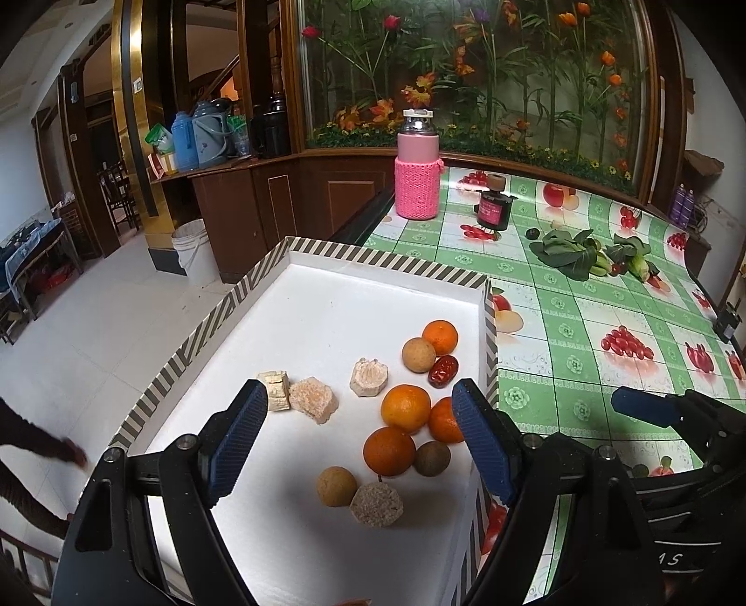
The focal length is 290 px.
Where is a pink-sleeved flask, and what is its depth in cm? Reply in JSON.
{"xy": [416, 173], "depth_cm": 41.2}
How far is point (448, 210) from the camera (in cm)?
50.6
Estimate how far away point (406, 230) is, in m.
0.439
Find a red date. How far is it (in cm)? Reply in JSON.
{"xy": [443, 371], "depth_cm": 20.7}
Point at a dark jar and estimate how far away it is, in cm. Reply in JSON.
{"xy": [493, 208], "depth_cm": 41.8}
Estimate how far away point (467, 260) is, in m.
0.363
